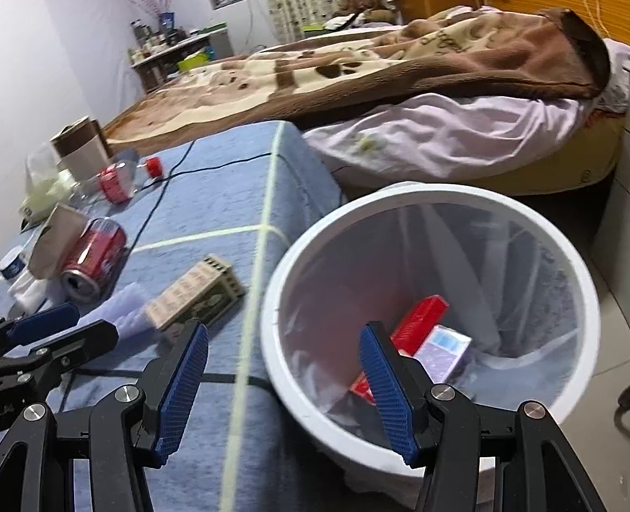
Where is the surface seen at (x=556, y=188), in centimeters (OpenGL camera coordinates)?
(57.2, 14.9, -61.2)

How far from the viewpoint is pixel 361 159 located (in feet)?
1.880

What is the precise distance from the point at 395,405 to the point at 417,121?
592mm

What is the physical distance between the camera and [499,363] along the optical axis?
284 mm

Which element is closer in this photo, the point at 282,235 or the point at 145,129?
the point at 282,235

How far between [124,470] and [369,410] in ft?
0.880

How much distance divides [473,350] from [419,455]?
29.7 cm

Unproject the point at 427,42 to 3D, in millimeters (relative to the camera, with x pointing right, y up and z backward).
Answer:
(354, 628, -799)

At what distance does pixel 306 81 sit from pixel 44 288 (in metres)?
0.830

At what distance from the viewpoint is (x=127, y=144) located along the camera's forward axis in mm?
785

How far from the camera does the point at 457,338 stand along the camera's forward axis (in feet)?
0.811

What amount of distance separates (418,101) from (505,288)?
0.441m

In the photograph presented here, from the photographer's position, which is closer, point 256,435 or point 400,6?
point 256,435

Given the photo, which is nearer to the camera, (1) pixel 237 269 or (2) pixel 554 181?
(1) pixel 237 269

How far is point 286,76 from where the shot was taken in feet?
2.912

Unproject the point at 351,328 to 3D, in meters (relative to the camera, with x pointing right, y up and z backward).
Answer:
(0.034, -0.067, -0.301)

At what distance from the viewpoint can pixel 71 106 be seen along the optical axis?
1408 millimetres

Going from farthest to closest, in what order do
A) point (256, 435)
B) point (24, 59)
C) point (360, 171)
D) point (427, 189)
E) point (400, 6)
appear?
point (400, 6) > point (24, 59) > point (360, 171) > point (427, 189) > point (256, 435)

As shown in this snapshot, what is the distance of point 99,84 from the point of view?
1.633 meters

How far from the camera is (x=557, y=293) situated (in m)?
0.205

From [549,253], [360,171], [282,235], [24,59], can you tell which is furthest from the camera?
[24,59]

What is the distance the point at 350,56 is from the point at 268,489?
3.516ft

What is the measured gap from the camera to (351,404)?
0.273m
